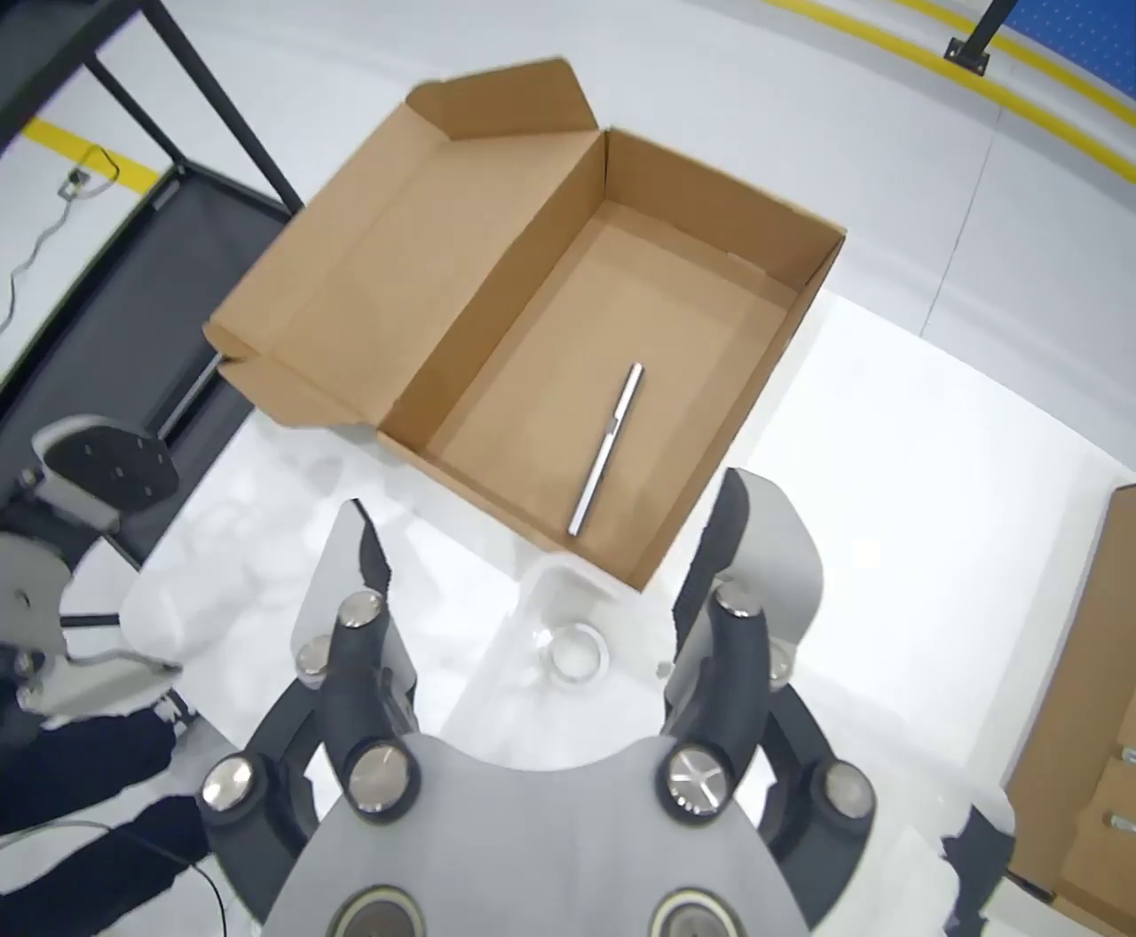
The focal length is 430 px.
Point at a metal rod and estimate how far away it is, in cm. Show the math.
Position in the image: (608, 442)
Endpoints: (572, 536), (640, 364)
Apparent span = sqrt((640 - 572)^2 + (536 - 364)^2) = 185 px
True span: about 15.2 cm
Distance from the camera = focal length * true span / apparent span = 430 * 15.2 / 185 = 35.3 cm
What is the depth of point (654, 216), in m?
0.404
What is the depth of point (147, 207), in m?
0.658
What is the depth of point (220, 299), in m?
0.625
